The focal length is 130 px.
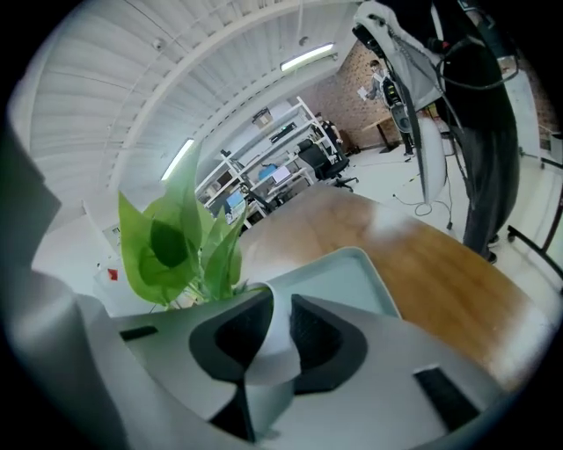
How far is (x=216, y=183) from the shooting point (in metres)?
3.23

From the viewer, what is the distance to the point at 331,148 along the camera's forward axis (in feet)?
8.69

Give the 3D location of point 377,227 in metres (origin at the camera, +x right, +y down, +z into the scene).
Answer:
(0.172, 0.009, 0.206)

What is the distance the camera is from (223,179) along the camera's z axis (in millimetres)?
3287

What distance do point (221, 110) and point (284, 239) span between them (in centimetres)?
339.8

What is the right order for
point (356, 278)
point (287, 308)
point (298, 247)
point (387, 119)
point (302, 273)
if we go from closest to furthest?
point (356, 278), point (287, 308), point (302, 273), point (298, 247), point (387, 119)

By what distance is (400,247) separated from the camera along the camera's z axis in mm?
147

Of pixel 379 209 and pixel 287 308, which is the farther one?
pixel 379 209

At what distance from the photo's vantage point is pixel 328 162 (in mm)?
2277

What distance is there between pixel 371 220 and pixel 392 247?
0.08 meters

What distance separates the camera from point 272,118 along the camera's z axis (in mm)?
2266

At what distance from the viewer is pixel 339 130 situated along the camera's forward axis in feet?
13.93

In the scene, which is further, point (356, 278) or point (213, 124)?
point (213, 124)

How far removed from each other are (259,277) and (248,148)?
3189 mm

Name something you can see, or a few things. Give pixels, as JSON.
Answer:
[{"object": "leaves", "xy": [175, 243]}]

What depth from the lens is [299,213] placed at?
1.674ft

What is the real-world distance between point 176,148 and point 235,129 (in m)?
1.46

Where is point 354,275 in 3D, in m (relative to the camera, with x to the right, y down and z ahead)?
(0.101, 0.074, 0.163)
